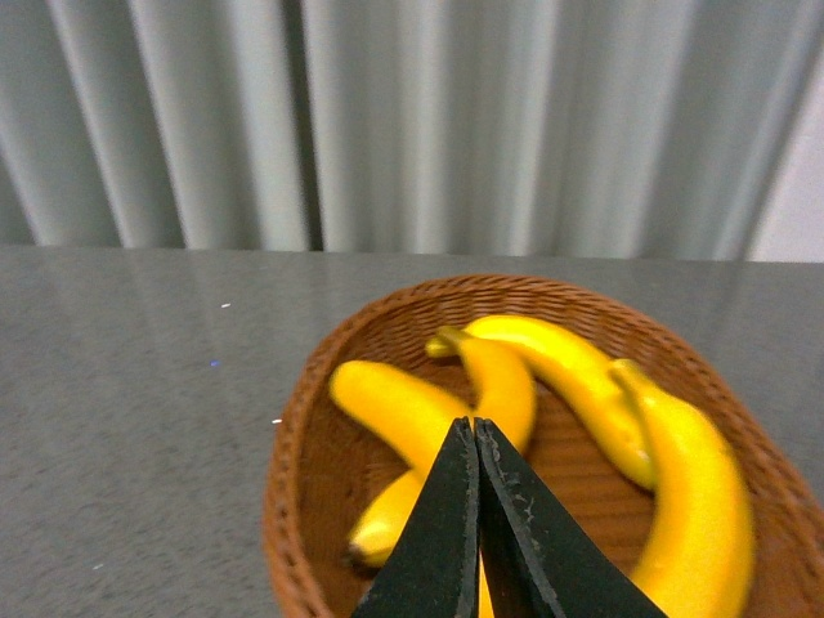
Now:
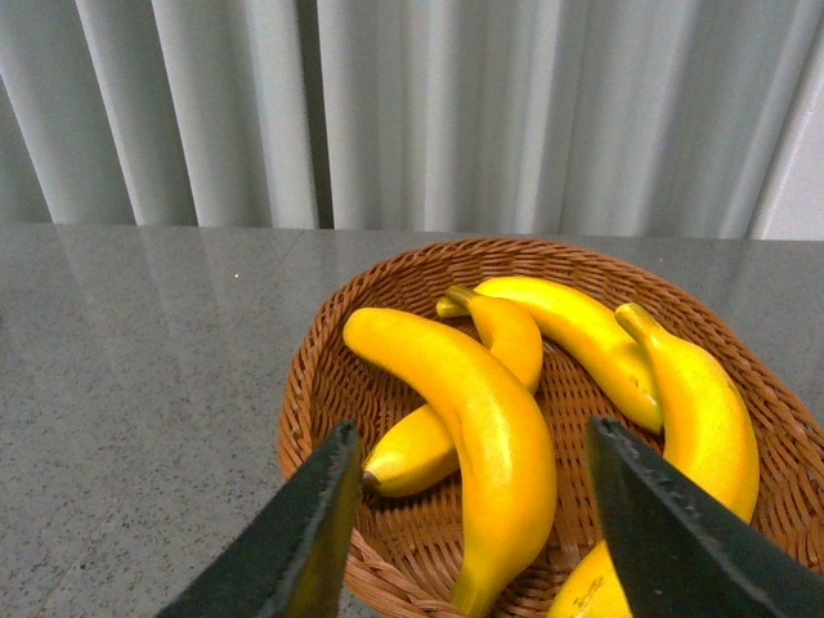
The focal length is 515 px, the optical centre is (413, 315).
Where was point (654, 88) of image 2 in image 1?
[648, 111]
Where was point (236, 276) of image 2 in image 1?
[225, 306]
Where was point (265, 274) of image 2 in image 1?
[255, 304]
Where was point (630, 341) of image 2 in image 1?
[622, 394]
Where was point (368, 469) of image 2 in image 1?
[358, 539]
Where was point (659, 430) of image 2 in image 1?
[650, 489]
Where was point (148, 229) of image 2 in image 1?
[135, 252]
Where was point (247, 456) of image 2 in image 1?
[234, 514]
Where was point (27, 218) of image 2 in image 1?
[11, 239]
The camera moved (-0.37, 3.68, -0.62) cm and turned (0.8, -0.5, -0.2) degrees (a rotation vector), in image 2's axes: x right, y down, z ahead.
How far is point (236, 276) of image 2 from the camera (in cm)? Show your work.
Match in image 1: (225, 306)
Lens distortion: small
Corrected for the turn = (225, 306) rotated by (-0.8, 0.5, 0.2) degrees = (230, 313)
Parallax in y = 313 − 276 = 37 px
Pixels from centre = 313 − 315 = -2 px
Depth = (focal length × move down − pixels from centre × move ahead) / parallax = (515 × 3.68 − (-2) × (-0.62)) / 37 = (1895.2 − 1.24) / 37 = 1893.96 / 37 = 51.2 cm
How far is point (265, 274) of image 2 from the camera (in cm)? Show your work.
Match in image 1: (255, 304)
Lens distortion: small
Corrected for the turn = (255, 304) rotated by (-0.8, 0.5, 0.2) degrees = (260, 311)
Parallax in y = 311 − 274 = 37 px
Pixels from centre = 311 − 315 = -4 px
Depth = (focal length × move down − pixels from centre × move ahead) / parallax = (515 × 3.68 − (-4) × (-0.62)) / 37 = (1895.2 − 2.48) / 37 = 1892.72 / 37 = 51.2 cm
